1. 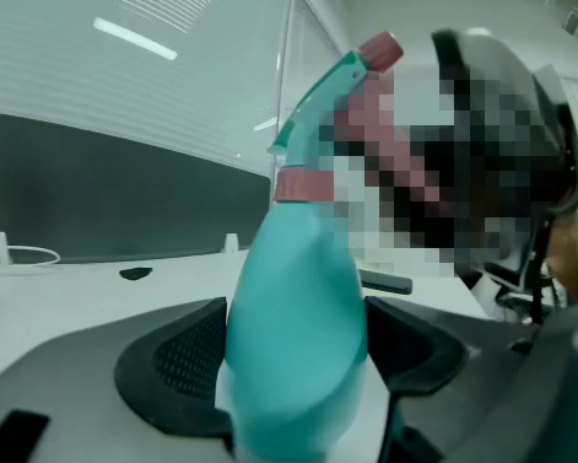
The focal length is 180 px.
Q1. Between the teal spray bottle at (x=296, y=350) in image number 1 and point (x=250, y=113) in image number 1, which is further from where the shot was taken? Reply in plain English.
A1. Point (x=250, y=113) in image number 1 is more distant.

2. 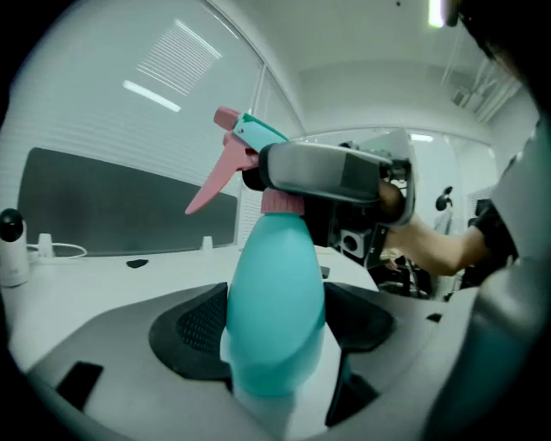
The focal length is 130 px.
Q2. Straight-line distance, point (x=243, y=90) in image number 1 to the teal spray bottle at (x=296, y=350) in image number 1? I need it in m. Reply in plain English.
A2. Somewhere around 0.747 m.

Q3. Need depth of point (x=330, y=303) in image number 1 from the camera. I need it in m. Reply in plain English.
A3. 0.068 m from the camera.

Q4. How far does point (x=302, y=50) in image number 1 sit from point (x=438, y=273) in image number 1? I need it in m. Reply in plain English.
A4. ~1.274 m

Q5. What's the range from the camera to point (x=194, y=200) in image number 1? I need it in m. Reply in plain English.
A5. Approximately 0.440 m.

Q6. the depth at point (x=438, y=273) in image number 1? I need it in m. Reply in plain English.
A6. Estimated at 0.392 m.

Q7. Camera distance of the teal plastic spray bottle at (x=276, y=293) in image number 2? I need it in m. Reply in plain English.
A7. I'd estimate 0.060 m.

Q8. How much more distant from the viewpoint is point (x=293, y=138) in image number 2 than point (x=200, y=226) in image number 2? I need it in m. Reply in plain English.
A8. Looks like 0.949 m.

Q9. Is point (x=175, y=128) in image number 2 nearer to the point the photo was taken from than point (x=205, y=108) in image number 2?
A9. Yes.

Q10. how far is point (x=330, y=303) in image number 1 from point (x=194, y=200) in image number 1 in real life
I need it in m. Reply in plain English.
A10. Close to 0.464 m.

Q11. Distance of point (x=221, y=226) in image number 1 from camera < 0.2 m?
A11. No.

